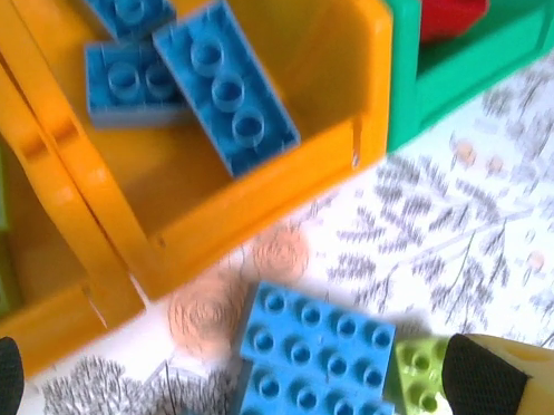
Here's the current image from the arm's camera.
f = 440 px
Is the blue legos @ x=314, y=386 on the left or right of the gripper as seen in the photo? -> right
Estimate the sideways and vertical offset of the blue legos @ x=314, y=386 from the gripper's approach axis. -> 3.5 cm right and 7.4 cm down
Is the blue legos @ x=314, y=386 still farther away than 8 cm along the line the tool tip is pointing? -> nope
